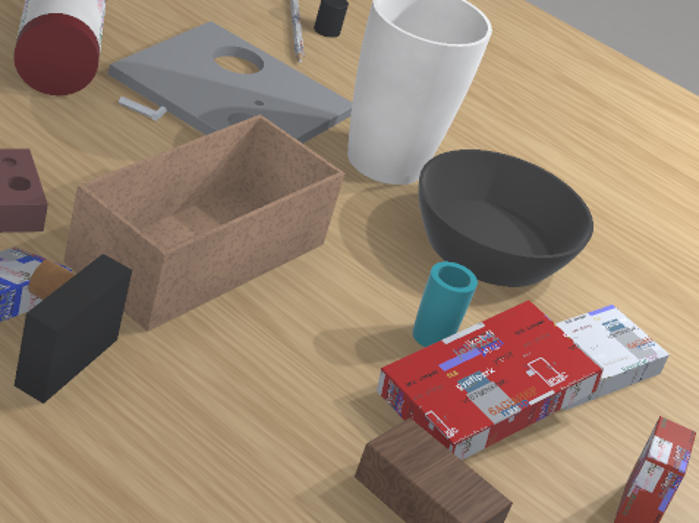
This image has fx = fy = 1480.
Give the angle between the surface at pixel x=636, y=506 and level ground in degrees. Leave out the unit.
90
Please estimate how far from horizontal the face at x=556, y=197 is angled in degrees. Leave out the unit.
72
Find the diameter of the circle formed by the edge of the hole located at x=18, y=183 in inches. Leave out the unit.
0.7
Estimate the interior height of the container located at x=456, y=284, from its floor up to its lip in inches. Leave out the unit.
1.9
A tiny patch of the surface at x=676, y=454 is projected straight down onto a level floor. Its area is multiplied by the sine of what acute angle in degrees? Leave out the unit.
90
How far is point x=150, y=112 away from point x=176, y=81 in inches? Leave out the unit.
1.9
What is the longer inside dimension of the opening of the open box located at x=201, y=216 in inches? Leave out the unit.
6.7
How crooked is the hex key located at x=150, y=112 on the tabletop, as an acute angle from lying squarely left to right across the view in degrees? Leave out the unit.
21
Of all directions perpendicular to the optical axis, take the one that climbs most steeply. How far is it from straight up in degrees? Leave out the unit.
36
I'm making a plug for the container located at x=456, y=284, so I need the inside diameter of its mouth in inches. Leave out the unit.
0.9
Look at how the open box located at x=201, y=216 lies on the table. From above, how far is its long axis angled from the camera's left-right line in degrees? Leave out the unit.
50
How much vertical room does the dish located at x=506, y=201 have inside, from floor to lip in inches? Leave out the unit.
1.4
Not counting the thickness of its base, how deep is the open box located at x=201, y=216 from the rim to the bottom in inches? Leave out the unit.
2.4
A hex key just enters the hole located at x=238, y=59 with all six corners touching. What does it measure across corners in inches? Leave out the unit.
1.7
